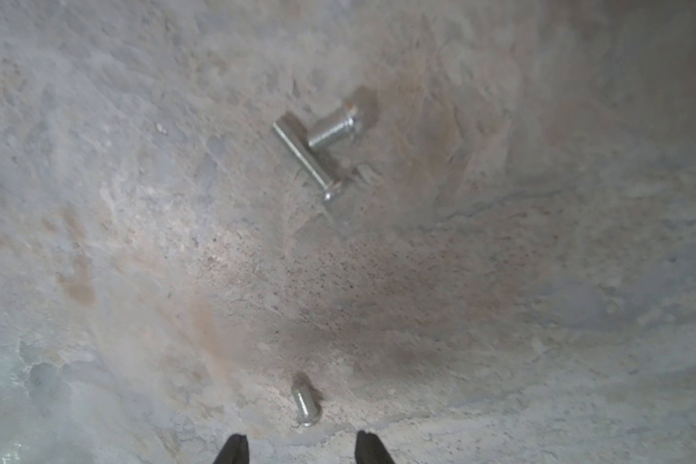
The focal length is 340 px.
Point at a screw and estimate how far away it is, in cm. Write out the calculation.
Location: (287, 127)
Edges: (280, 117), (336, 194)
Span in pixels = sqrt((336 - 280)**2 + (194 - 117)**2) = 95 px
True span ~ 2.3 cm
Depth = focal length * true span / span in pixels = 340 * 2.3 / 95 = 8.2 cm
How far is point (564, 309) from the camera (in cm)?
9.9
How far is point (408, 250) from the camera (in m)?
0.096
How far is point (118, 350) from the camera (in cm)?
11.8
